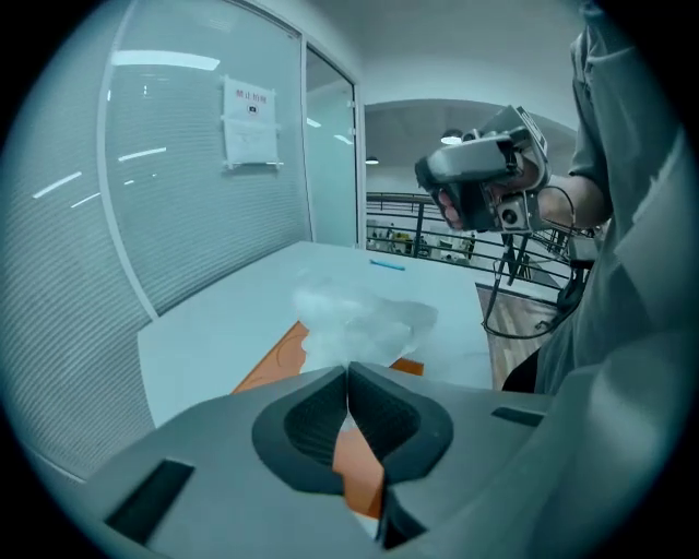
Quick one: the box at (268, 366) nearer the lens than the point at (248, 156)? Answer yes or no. yes
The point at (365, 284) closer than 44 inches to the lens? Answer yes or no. yes
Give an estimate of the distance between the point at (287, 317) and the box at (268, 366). The direct distance between the point at (287, 317) and the box at (268, 366) works out to 8.4 inches.
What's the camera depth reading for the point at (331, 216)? Relative to the camera, the point at (331, 216) sits at a depth of 58.8 inches.
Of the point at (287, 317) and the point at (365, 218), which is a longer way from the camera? Checking the point at (287, 317) against the point at (365, 218), the farther from the camera turns out to be the point at (365, 218).
